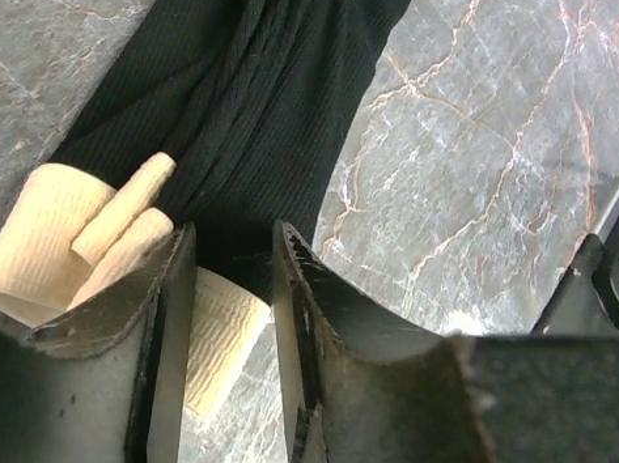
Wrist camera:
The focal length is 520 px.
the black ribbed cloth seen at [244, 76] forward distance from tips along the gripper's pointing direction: 5 cm
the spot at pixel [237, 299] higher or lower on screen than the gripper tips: lower
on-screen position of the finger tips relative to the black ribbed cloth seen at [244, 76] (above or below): below
